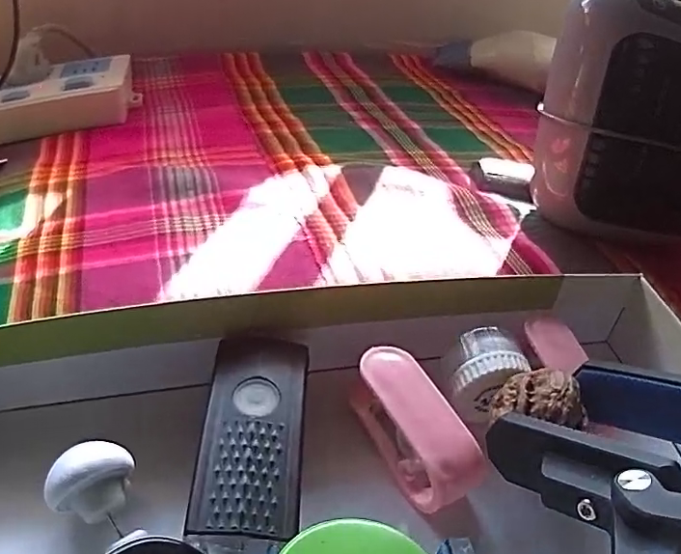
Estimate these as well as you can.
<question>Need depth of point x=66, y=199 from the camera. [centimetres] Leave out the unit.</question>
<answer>26.9</answer>
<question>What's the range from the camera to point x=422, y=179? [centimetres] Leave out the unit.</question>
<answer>30.8</answer>
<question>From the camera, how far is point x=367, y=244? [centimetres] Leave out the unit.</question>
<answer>25.6</answer>
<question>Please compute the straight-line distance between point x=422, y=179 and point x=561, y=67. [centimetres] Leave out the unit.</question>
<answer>9.5</answer>
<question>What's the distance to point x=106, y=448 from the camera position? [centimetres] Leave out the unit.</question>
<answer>13.6</answer>
